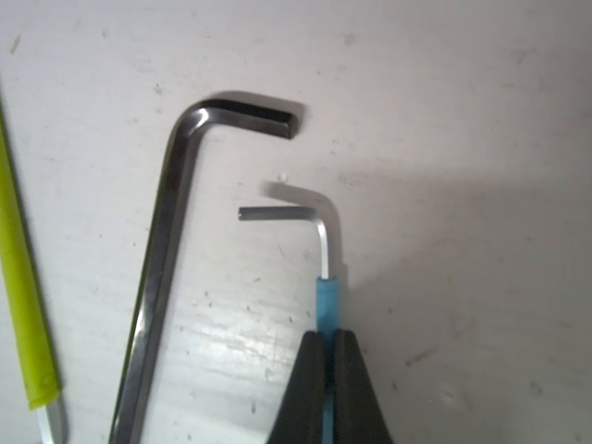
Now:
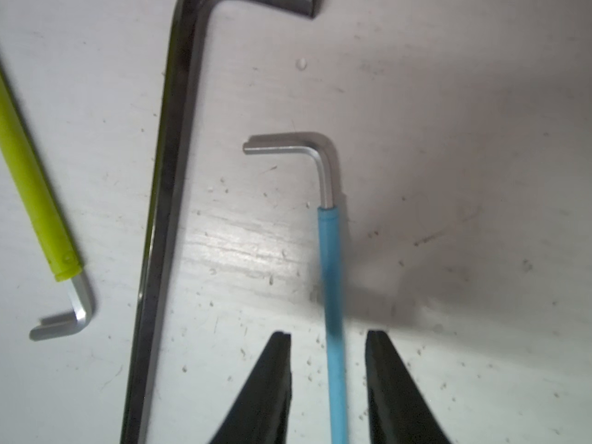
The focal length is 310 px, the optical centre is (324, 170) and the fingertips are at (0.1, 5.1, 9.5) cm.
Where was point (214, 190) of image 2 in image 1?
[198, 303]
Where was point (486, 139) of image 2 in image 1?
[468, 245]
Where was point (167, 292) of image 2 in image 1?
[144, 421]
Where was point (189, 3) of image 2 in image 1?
[182, 131]
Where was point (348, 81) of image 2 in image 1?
[326, 192]
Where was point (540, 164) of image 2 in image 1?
[528, 270]
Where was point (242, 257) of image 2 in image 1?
[224, 379]
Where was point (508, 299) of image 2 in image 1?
[519, 431]
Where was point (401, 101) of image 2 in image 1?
[379, 210]
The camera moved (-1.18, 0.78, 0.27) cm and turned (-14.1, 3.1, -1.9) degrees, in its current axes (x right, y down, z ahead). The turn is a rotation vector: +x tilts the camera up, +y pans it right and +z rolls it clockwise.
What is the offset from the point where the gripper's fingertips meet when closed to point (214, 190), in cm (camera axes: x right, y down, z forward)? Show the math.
In image 1: (198, 303)
Lens distortion: small
Corrected for the turn = (198, 303) rotated by (14.1, -3.1, 1.9) degrees = (185, 218)
Parallax in x = 185 - 214 = -29 px
Pixels from centre = 185 - 324 = -139 px
Depth = (focal length · move right - pixels from centre · move ahead) / parallax = (310 · (-1.18) - (-139) · 0.27) / (-29) = (-365.8 - (-37.53)) / (-29) = -328.27 / (-29) = 11.3 cm
Right of the camera = (x - centre x) · depth / focal length = (214 - 324) · 11.3 / 310 = -4.0 cm
Down from the camera = (y - centre y) · depth / focal length = (190 - 170) · 11.3 / 310 = 0.7 cm
Offset = (right, down, depth) - fingertips = (-4.0, 0.7, 11.3) - (0.1, 5.1, 9.5) = (-4.1, -4.4, 1.8) cm
Between the fingers? no
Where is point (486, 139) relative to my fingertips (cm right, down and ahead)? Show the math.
In image 1: (468, 245)
Lens distortion: small
Corrected for the turn = (468, 245) rotated by (14.1, -3.1, 1.9) degrees = (443, 171)
Parallax in x = 443 - 486 = -43 px
Pixels from centre = 443 - 324 = 119 px
Depth = (focal length · move right - pixels from centre · move ahead) / parallax = (310 · (-1.18) - 119 · 0.27) / (-43) = (-365.8 - 32.13) / (-43) = -397.93 / (-43) = 9.3 cm
Right of the camera = (x - centre x) · depth / focal length = (486 - 324) · 9.3 / 310 = 4.9 cm
Down from the camera = (y - centre y) · depth / focal length = (139 - 170) · 9.3 / 310 = -0.9 cm
Offset = (right, down, depth) - fingertips = (4.9, -0.9, 9.3) - (0.1, 5.1, 9.5) = (4.8, -6.0, -0.2) cm
Between the fingers? no
